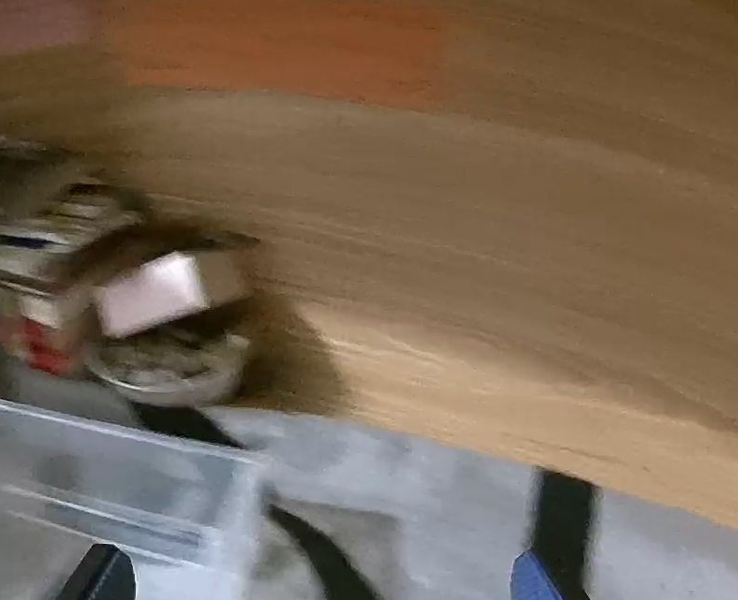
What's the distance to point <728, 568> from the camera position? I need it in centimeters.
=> Somewhere near 27.3cm.
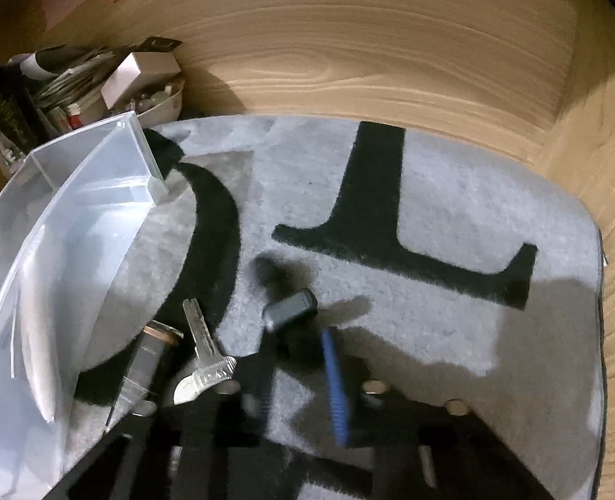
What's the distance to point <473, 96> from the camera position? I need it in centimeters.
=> Somewhere near 20.9cm.
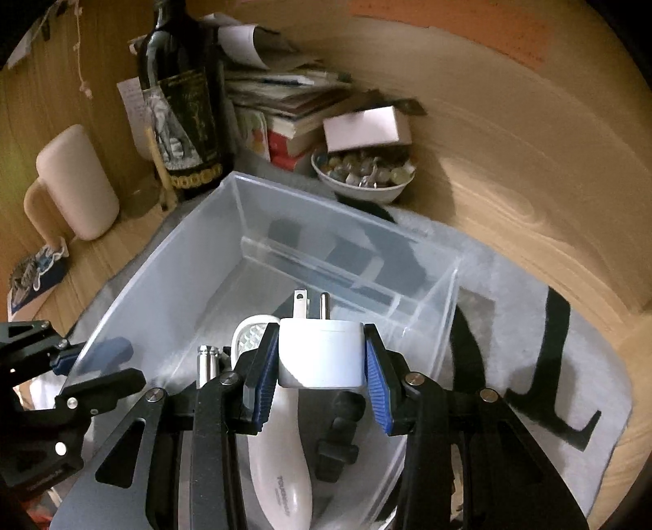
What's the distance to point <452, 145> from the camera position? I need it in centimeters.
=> Somewhere near 22.4cm.
